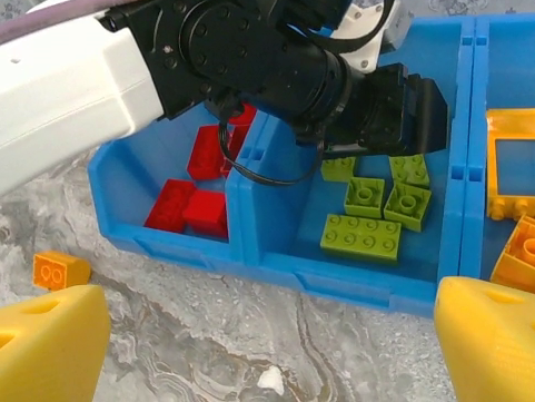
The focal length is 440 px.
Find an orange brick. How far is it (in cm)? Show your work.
Location: (60, 268)
Edge pixels: (33, 271), (91, 271)
Apparent span = 91 - 33 = 58 px
True span ≈ 5.7 cm
Distance from the camera = focal length * true span / apparent span = 440 * 5.7 / 58 = 43.2 cm
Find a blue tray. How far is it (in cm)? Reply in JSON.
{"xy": [348, 276], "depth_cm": 30.7}
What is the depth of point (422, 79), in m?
0.329
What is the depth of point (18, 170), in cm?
17.6
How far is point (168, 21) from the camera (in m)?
0.184
